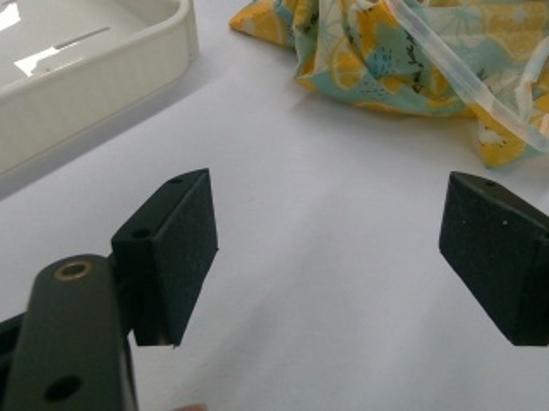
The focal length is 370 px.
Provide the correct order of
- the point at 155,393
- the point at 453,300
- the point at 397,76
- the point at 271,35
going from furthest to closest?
the point at 271,35 → the point at 397,76 → the point at 453,300 → the point at 155,393

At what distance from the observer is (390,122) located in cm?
21.8

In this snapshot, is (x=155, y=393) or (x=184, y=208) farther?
(x=155, y=393)

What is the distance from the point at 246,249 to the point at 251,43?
154 mm

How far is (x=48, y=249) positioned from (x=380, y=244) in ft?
0.474

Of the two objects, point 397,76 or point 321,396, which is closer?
point 321,396

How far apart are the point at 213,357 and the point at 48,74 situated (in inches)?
5.41

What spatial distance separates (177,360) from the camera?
0.463 ft

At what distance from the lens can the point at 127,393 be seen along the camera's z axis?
5.1 centimetres

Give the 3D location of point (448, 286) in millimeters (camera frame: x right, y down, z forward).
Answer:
(78, 36, 160)

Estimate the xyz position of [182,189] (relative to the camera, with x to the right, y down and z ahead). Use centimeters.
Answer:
(-2.3, -0.4, 9.6)

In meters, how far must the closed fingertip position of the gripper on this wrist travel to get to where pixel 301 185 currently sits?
0.081

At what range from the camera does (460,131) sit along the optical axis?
0.217 metres

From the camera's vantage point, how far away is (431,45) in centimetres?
15.3

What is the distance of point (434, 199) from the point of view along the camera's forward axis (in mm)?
187

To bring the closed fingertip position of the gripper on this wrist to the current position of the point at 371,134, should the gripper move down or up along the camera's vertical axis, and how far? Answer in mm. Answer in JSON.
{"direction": "up", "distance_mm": 36}

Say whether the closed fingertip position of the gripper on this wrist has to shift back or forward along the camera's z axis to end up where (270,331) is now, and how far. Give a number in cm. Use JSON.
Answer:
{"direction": "forward", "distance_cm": 4.1}

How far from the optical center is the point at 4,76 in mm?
221

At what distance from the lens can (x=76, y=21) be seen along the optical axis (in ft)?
0.823

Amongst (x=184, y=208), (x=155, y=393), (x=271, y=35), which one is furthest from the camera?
(x=271, y=35)

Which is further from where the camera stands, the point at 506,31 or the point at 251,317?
the point at 506,31

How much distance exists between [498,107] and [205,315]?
16.5cm

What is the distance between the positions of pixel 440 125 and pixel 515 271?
0.163 meters

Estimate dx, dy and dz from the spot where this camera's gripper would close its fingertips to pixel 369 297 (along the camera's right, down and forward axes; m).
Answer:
(0.028, 0.044, 0.049)

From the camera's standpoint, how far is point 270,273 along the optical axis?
16.1 centimetres

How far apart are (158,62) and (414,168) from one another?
0.489ft

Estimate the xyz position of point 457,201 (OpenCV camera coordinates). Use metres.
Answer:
(0.051, -0.001, 0.100)
